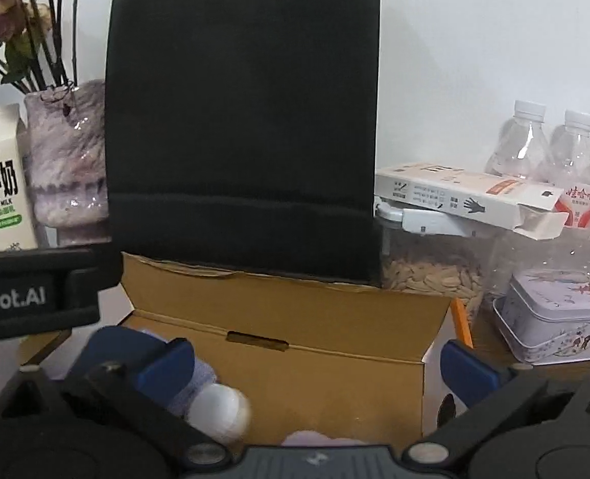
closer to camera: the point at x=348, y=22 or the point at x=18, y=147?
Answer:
point at x=348, y=22
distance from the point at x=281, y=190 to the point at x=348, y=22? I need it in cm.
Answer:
13.9
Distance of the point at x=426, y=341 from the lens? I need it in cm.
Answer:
28.6
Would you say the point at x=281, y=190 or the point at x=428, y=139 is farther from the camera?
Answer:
point at x=428, y=139
